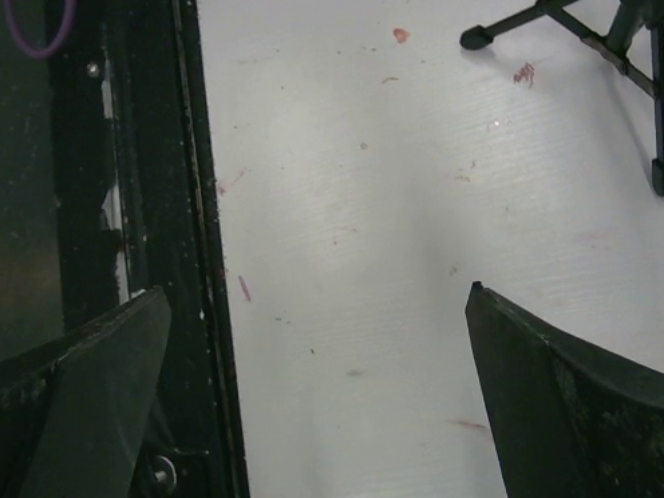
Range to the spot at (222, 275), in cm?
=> 38.9 centimeters.
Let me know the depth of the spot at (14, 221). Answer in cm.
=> 45.0 centimeters.
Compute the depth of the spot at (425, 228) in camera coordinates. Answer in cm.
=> 34.9 centimeters.
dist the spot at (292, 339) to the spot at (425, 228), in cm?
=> 11.8 centimeters.
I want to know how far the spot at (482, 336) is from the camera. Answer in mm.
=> 135 millimeters.
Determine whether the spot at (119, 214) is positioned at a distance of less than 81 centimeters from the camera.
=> Yes.
